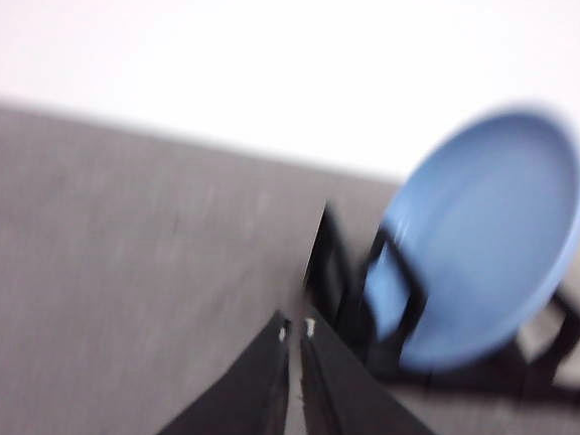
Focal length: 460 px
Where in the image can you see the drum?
Not in view.
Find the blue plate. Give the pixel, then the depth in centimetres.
[485, 240], 33.7 cm
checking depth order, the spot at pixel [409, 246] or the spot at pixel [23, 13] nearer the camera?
The spot at pixel [409, 246].
